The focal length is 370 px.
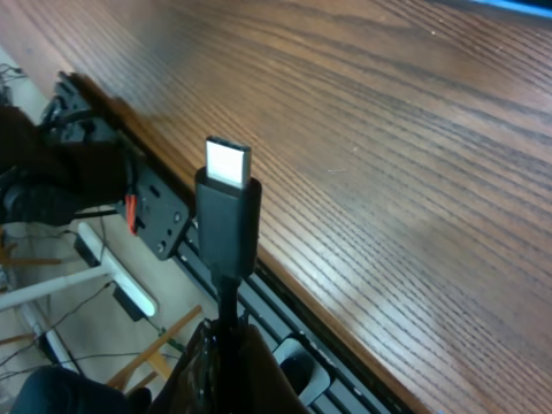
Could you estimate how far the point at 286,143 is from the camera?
0.960 ft

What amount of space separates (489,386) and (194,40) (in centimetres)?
33.9

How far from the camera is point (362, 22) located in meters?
0.25

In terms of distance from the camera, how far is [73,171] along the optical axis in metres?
0.29

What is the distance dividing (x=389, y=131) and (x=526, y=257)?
107mm

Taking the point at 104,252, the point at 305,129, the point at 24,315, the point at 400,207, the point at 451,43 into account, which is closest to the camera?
the point at 451,43

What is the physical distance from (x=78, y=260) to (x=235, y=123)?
6.316ft

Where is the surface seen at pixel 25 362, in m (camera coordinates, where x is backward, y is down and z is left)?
(-2.435, 1.096, 1.754)

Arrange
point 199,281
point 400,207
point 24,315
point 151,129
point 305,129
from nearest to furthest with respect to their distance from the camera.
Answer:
1. point 400,207
2. point 305,129
3. point 199,281
4. point 151,129
5. point 24,315

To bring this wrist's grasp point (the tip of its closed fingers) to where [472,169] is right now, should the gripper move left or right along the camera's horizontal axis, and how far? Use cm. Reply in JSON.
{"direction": "right", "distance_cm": 12.6}

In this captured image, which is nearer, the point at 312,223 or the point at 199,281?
the point at 312,223

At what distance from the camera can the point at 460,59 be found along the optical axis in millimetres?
228

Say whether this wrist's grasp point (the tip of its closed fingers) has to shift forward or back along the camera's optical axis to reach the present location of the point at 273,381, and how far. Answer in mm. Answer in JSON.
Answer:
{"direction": "back", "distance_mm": 31}

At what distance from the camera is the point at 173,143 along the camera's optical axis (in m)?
0.35

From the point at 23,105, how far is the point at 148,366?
1.58 m

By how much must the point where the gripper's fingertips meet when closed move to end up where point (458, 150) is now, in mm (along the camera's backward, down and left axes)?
(-142, -69, -119)

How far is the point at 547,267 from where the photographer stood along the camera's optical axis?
224 millimetres

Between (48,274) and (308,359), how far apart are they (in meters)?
2.29

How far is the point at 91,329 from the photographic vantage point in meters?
1.99

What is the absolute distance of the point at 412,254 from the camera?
26.0 cm

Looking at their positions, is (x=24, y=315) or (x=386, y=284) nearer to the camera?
(x=386, y=284)

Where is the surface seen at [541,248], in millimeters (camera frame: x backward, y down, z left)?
(-224, 23, -147)

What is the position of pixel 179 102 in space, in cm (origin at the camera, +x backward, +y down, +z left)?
(-34.1, -9.7, 9.0)

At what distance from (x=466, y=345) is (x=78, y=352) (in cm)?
239.7

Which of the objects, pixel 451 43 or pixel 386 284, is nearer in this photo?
pixel 451 43

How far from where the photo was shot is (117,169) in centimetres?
32.6

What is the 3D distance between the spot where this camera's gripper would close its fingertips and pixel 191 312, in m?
1.50
